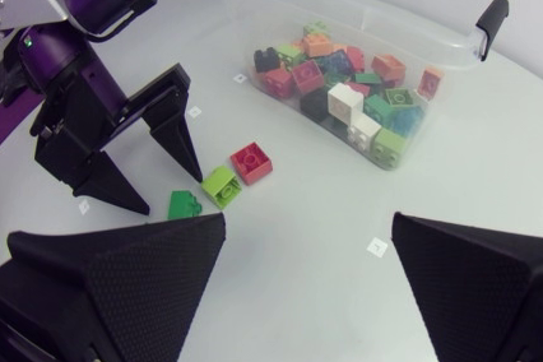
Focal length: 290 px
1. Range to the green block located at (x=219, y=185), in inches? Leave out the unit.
10.3
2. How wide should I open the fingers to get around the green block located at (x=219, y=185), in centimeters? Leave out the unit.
3.3
